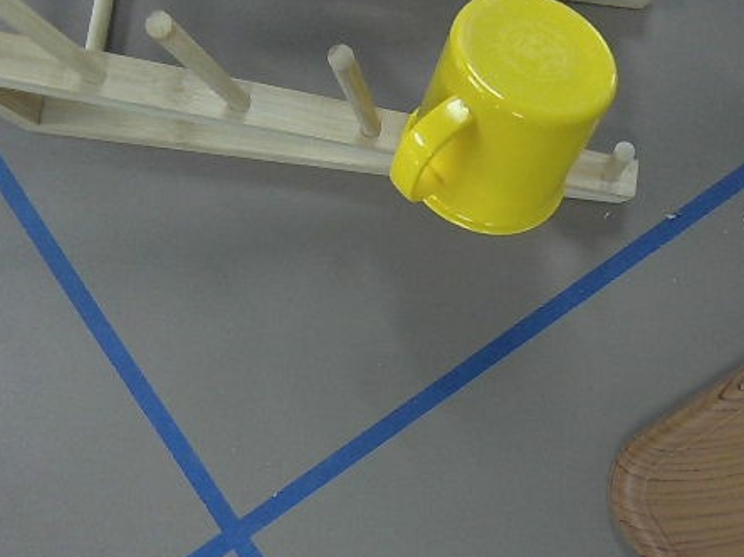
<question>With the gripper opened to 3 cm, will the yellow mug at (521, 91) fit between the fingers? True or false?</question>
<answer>False.</answer>
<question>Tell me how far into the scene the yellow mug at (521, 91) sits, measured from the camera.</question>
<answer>Its depth is about 0.28 m.</answer>
